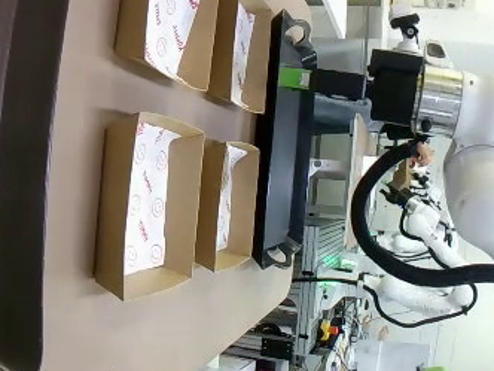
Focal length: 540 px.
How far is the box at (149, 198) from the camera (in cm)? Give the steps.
Real size ≈ 15.7 cm
Endpoints: (141, 295), (156, 114)
Apparent size = √((156 − 141)² + (295 − 114)²) = 182 px
Distance = focal length × real size ÷ apparent size = 540 × 15.7 ÷ 182 = 46.6 cm
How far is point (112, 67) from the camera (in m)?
0.40
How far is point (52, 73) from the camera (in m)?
0.28
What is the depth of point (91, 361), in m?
0.40
